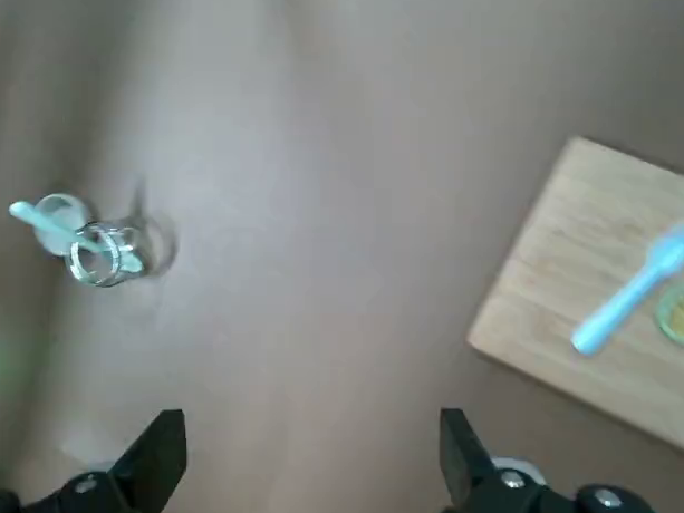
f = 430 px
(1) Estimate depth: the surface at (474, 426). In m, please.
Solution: 0.507 m.
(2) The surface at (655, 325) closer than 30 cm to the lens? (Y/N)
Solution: N.
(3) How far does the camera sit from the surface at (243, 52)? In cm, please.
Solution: 50.7 cm.
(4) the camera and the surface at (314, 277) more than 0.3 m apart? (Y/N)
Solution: Y.
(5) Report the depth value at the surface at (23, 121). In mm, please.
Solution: 606 mm.
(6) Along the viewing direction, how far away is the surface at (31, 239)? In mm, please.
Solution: 638 mm.
